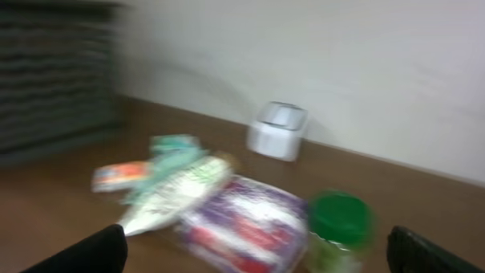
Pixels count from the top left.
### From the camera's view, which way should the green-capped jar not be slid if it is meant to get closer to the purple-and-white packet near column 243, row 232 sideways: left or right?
Right.

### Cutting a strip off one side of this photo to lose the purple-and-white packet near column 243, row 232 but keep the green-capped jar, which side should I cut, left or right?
Left.

